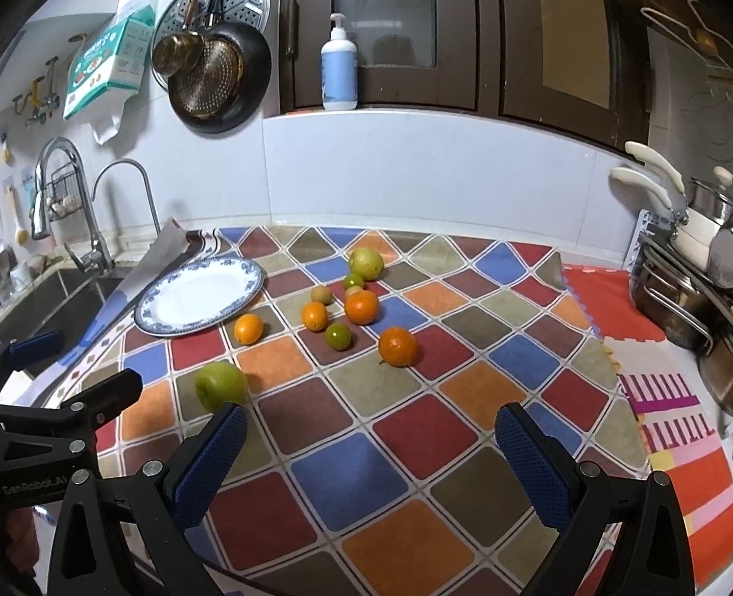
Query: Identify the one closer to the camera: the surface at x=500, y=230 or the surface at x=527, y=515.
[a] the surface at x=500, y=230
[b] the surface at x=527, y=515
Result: [b] the surface at x=527, y=515
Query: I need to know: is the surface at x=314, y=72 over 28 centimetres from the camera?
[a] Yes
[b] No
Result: [a] Yes
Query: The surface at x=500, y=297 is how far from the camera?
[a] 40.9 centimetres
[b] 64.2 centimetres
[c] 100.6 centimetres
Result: [a] 40.9 centimetres
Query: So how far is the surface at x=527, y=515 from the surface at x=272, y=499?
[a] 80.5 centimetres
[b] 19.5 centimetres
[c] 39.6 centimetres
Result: [b] 19.5 centimetres
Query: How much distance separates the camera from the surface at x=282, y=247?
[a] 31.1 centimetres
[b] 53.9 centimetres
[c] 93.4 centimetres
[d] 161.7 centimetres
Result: [b] 53.9 centimetres
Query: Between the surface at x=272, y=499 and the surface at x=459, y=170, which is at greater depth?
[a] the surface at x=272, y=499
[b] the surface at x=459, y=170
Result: [b] the surface at x=459, y=170
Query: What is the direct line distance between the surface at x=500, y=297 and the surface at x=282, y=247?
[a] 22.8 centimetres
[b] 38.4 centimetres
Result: [b] 38.4 centimetres
